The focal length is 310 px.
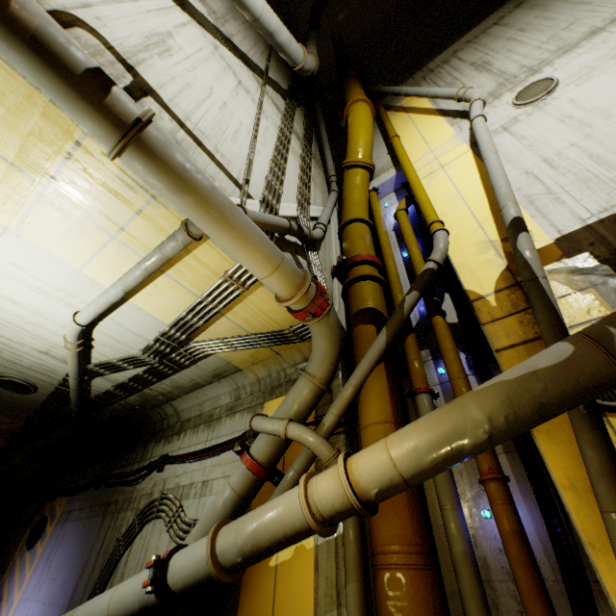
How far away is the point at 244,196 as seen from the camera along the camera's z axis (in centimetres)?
485

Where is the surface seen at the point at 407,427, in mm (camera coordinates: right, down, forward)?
(1006, 1210, 3109)

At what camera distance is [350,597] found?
336cm

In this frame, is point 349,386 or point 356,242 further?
point 356,242

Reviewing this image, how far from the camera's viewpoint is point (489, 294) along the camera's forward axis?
4676 mm

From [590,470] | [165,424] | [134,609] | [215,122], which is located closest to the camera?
[590,470]

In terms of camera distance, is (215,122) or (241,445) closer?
(241,445)

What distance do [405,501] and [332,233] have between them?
242 inches

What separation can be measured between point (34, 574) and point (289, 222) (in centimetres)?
1133

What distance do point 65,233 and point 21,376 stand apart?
5215mm

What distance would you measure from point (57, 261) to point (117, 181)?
6.38ft

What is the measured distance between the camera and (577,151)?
516 centimetres

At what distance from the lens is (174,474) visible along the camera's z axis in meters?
6.89

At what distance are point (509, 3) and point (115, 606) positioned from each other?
17.6 metres

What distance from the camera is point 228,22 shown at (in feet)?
27.5

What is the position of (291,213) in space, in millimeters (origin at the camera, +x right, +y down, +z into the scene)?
(-341, -1920, 6238)

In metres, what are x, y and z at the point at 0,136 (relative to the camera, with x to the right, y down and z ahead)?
(-3.38, -1.89, 3.38)

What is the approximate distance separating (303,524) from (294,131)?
975 centimetres

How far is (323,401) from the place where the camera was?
546 centimetres

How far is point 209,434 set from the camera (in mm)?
6930

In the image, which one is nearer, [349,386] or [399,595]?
[399,595]

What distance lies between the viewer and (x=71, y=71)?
2.54 m

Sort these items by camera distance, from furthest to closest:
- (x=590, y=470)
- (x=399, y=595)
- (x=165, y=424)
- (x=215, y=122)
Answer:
(x=165, y=424), (x=215, y=122), (x=399, y=595), (x=590, y=470)
